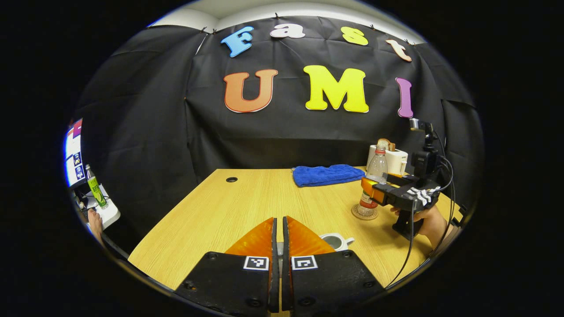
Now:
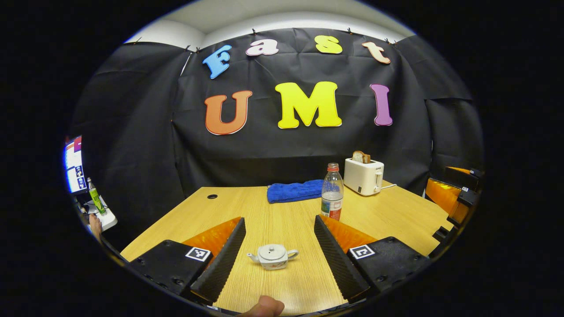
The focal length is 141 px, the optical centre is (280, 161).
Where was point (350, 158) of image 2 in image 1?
[374, 145]
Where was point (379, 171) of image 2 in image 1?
[404, 160]
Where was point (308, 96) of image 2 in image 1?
[337, 80]
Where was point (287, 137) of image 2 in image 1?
[315, 119]
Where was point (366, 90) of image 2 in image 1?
[391, 83]
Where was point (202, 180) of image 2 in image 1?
[216, 161]
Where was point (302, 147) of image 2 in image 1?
[330, 130]
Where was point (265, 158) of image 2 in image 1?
[291, 139]
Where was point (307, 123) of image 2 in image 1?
[336, 106]
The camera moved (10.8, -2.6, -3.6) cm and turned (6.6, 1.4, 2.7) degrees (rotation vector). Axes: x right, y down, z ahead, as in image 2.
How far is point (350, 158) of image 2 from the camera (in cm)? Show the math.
Match in image 1: (374, 145)
Lens distortion: too large to triangulate
Estimated depth: about 66.1 cm
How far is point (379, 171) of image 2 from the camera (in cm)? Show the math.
Match in image 1: (404, 160)
Lens distortion: too large to triangulate
Estimated depth: about 48.0 cm
